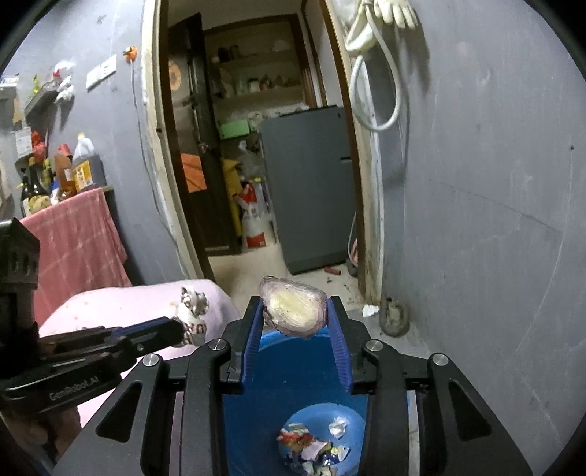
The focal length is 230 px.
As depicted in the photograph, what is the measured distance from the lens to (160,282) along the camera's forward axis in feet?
2.650

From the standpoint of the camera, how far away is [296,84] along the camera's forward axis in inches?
63.45

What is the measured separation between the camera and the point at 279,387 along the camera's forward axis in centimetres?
37.0

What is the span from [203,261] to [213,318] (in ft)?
2.070

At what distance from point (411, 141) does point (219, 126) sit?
151.3cm

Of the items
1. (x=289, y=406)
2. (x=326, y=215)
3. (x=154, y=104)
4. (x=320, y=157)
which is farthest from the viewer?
(x=326, y=215)

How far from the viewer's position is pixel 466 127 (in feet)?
1.123

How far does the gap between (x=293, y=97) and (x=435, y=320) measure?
192.9 cm

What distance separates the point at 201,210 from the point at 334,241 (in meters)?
0.974

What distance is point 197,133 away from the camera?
1336 mm

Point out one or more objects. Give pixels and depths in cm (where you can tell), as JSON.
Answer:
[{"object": "white cable", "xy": [377, 92]}, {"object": "grey fridge", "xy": [308, 187], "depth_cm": 108.3}, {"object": "open blue bin", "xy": [293, 352], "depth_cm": 34.8}]

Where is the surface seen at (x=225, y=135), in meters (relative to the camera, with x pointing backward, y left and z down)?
(-1.592, 0.512, -0.860)

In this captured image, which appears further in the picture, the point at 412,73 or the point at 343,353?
the point at 412,73

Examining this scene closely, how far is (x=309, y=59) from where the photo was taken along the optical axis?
4.700ft

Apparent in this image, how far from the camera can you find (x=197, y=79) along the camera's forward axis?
3.856 ft

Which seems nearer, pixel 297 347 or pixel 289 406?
pixel 297 347

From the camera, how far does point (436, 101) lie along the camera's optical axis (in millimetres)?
405

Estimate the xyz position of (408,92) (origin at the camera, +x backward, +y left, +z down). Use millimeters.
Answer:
(-505, -364, -466)
